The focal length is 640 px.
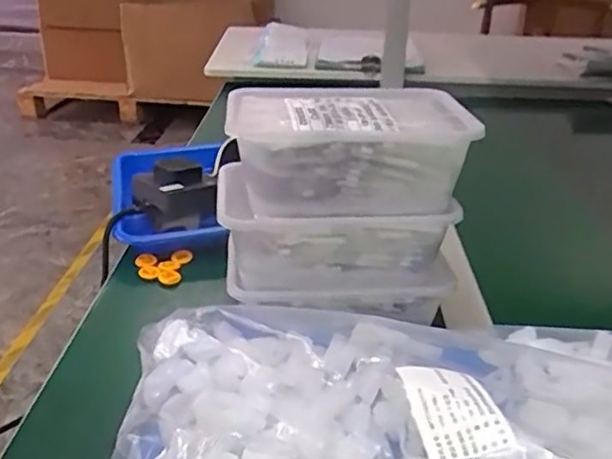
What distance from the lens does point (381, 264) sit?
1.483ft

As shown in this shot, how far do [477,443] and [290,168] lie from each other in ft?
0.669

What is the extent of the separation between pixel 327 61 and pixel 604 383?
0.920 meters

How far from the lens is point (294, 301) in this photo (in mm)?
447

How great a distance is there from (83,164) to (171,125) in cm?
38.5

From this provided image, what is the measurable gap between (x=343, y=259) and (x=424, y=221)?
62 mm

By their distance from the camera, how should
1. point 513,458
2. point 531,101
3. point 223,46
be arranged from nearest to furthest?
point 513,458, point 531,101, point 223,46

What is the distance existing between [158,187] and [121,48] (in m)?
2.138

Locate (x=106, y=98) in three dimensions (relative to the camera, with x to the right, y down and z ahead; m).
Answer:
(-0.848, -0.560, 2.702)

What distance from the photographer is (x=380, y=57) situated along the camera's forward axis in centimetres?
105.6

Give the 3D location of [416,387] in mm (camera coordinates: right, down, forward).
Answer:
(54, 77, 310)

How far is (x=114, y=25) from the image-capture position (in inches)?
101.00

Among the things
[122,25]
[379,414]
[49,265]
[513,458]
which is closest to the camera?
[513,458]

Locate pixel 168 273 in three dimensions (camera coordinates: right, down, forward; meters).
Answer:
(-0.125, 0.040, 0.578)

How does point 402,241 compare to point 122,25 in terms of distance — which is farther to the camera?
point 122,25

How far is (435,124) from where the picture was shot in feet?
1.400

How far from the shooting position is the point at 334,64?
1173mm

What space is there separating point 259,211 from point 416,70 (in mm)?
733

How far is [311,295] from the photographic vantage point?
443 millimetres

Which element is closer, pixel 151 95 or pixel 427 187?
pixel 427 187

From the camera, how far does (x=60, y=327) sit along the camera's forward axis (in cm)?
161.5

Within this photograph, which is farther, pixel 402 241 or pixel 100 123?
pixel 100 123

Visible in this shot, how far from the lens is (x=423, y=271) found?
1.515 feet
